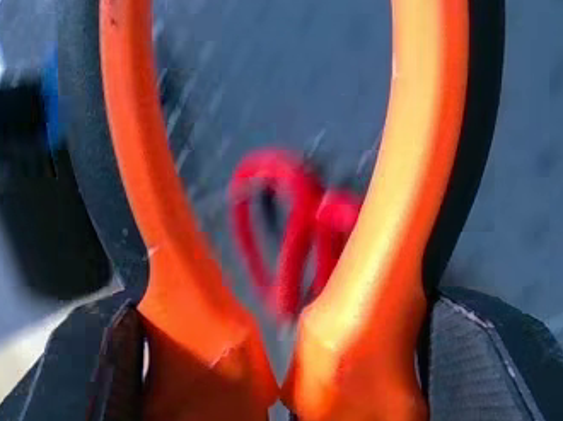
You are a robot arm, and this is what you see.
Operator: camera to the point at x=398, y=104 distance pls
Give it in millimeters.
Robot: ~89mm
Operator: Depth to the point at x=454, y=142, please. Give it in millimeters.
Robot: ~88mm
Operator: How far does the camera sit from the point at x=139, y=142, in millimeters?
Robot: ~84mm
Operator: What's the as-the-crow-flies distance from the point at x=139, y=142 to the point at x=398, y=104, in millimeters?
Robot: ~33mm
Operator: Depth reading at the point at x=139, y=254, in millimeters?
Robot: ~86mm
